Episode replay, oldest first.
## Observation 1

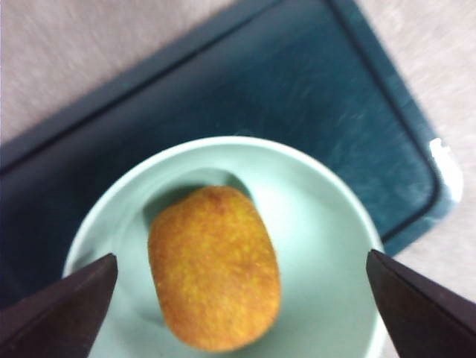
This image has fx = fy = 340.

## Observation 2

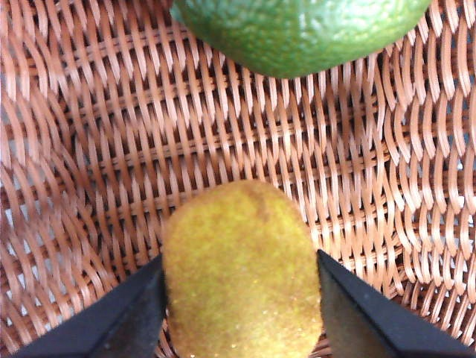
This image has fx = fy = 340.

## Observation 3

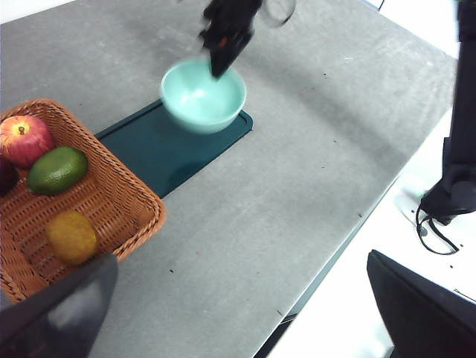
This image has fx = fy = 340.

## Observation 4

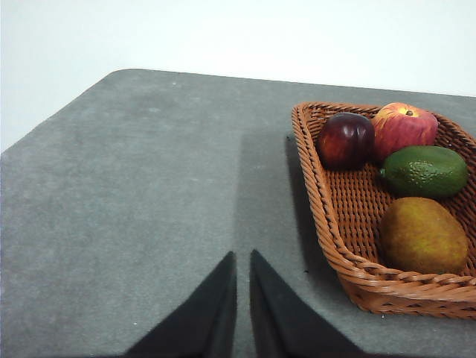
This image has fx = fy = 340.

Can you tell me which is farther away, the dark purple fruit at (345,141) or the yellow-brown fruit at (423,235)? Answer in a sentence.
From the camera's viewpoint, the farther of the dark purple fruit at (345,141) and the yellow-brown fruit at (423,235) is the dark purple fruit.
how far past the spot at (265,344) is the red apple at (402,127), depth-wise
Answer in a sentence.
The front-to-back separation from the spot at (265,344) back to the red apple at (402,127) is 27.0 centimeters.
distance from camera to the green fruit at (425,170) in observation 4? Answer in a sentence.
Relative to the camera, the green fruit at (425,170) in observation 4 sits at a depth of 32.2 centimeters.
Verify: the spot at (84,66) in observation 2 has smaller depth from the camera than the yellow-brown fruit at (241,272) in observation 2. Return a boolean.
false
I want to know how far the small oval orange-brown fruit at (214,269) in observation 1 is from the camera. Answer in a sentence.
The camera's distance to the small oval orange-brown fruit at (214,269) in observation 1 comes out to 13.4 centimeters.
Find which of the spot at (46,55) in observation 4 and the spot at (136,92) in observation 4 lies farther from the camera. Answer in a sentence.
When the spot at (46,55) in observation 4 and the spot at (136,92) in observation 4 are compared by camera distance, the farther is the spot at (46,55) in observation 4.
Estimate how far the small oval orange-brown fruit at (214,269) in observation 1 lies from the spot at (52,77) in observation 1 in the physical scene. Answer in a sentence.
The distance separating the spot at (52,77) in observation 1 and the small oval orange-brown fruit at (214,269) in observation 1 is roughly 13.0 centimeters.
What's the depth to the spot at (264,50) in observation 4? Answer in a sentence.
The spot at (264,50) in observation 4 sits 68.0 centimeters from the camera.
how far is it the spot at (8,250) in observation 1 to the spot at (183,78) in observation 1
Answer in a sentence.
Taking depth into account, the spot at (8,250) in observation 1 and the spot at (183,78) in observation 1 are 12.4 centimeters apart.
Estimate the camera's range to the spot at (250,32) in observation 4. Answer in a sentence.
The camera is separated from the spot at (250,32) in observation 4 by 66.1 centimeters.
